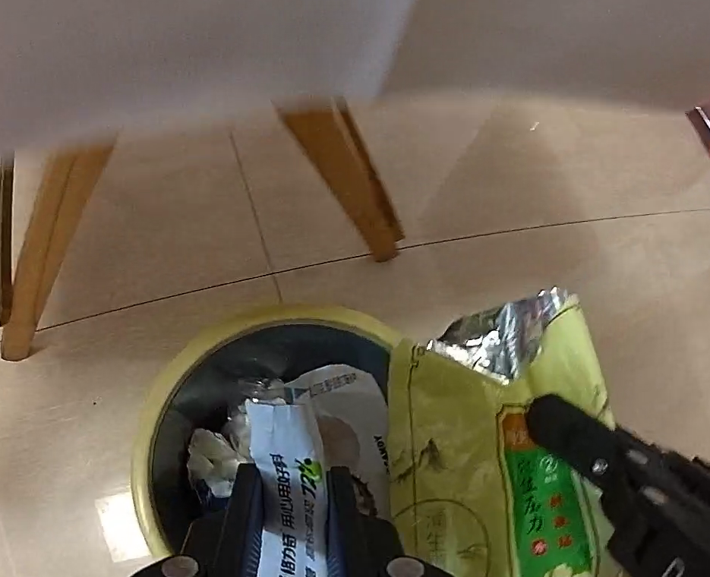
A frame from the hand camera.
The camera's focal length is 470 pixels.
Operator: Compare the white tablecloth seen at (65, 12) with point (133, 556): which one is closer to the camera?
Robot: white tablecloth seen at (65, 12)
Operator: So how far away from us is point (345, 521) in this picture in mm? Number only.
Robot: 88
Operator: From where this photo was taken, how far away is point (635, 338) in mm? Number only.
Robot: 767
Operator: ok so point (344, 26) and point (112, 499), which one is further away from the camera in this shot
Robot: point (112, 499)
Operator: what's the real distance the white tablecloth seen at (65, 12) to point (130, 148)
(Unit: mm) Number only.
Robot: 700
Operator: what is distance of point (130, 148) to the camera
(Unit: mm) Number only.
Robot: 657
